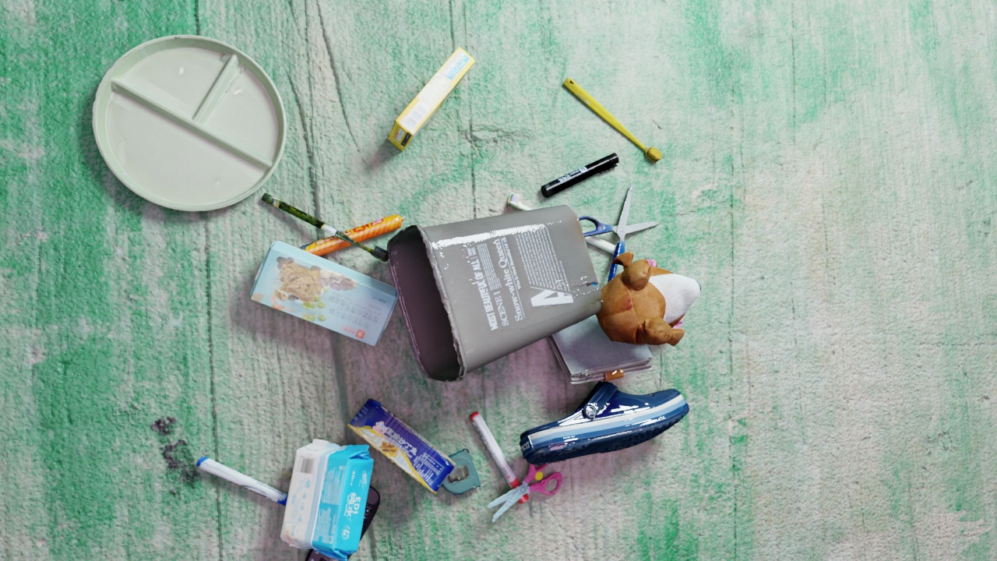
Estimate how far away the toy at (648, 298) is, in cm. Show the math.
Opposite edges: (601, 295), (684, 331)
Real size across the line of sight ~ 12.5 cm
Apparent size = sqrt((684 - 601)**2 + (331 - 295)**2) = 90 px
Focal length ~ 710 px
Distance from the camera = focal length * real size / apparent size = 710 * 12.5 / 90 = 98.6 cm
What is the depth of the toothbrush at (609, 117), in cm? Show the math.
Opposite edges: (564, 81), (660, 160)
Real size across the line of sight ~ 18.8 cm
Apparent size = sqrt((660 - 564)**2 + (160 - 81)**2) = 124 px
Distance from the camera = focal length * real size / apparent size = 710 * 18.8 / 124 = 107.6 cm
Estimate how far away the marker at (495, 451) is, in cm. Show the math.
Opposite edges: (473, 412), (525, 502)
Real size across the line of sight ~ 14.6 cm
Apparent size = sqrt((525 - 473)**2 + (502 - 412)**2) = 104 px
Distance from the camera = focal length * real size / apparent size = 710 * 14.6 / 104 = 99.7 cm
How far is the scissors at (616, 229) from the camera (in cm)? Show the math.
Opposite edges: (579, 220), (632, 189)
Real size across the line of sight ~ 9.0 cm
Apparent size = sqrt((632 - 579)**2 + (220 - 189)**2) = 61 px
Distance from the camera = focal length * real size / apparent size = 710 * 9.0 / 61 = 104.8 cm
